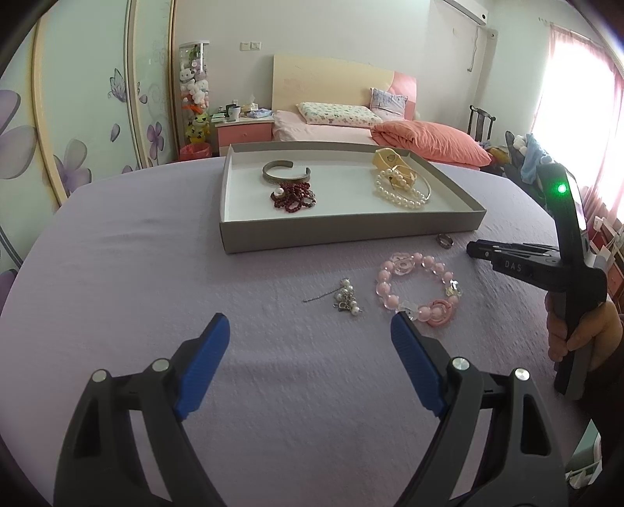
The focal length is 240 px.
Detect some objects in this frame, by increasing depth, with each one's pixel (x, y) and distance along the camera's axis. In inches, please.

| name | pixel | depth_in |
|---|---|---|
| pink bead bracelet | [438, 313] | 6.7 |
| pearl earring | [344, 295] | 7.2 |
| silver ring | [445, 240] | 10.0 |
| dark red bead bracelet | [291, 197] | 10.7 |
| gray shallow box | [347, 208] | 11.0 |
| silver ring | [272, 179] | 11.9 |
| white pearl bracelet | [416, 199] | 12.5 |
| gold bangle | [385, 158] | 14.2 |
| pink pillow | [436, 142] | 44.6 |
| white patterned pillow | [313, 113] | 63.0 |
| pink nightstand | [244, 130] | 65.3 |
| dark wooden chair | [482, 114] | 72.7 |
| white patterned pillow | [394, 105] | 75.1 |

